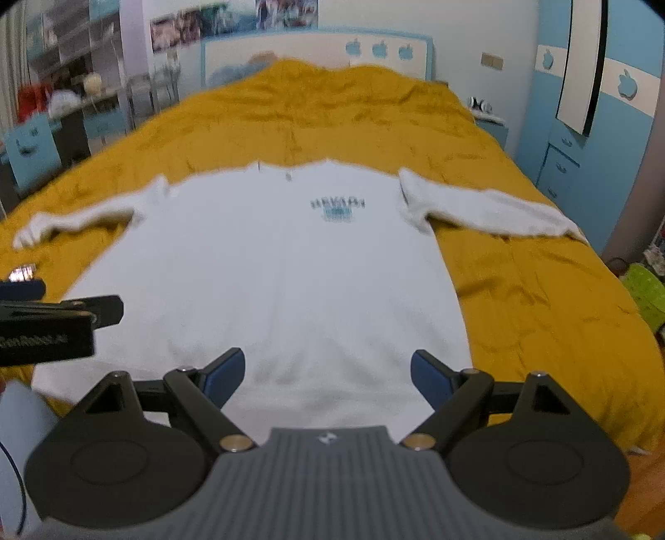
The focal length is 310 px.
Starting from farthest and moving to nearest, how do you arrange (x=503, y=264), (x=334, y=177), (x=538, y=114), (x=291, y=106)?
(x=538, y=114) > (x=291, y=106) > (x=334, y=177) > (x=503, y=264)

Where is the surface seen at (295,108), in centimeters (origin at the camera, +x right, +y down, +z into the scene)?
(-13.9, -75.2, 119.7)

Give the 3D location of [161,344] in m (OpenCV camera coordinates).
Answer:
(-0.162, 0.060, 0.271)

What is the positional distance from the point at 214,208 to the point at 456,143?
0.76m

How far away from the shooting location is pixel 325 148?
0.77 meters

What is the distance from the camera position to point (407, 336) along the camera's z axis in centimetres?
28.3

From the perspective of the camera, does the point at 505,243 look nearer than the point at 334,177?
Yes

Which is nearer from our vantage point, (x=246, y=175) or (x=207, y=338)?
(x=207, y=338)

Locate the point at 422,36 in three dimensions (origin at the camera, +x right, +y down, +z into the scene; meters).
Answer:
(0.583, -1.526, 1.422)

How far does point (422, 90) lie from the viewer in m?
1.31

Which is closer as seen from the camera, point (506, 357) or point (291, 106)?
point (506, 357)

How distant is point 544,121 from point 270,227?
200.4 cm

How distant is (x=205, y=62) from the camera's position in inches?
63.61

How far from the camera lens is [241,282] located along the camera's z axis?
0.34 m

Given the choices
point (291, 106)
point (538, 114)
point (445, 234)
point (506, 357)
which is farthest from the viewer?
point (538, 114)

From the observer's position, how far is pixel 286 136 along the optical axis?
0.88 m

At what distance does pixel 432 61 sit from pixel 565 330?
1.94 m

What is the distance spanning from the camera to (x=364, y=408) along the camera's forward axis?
237mm

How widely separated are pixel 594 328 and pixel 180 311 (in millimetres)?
488

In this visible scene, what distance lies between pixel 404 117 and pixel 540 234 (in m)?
0.82

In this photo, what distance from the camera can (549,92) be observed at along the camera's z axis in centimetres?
130.7

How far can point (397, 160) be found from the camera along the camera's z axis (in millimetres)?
711

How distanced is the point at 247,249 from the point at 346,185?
0.918 ft
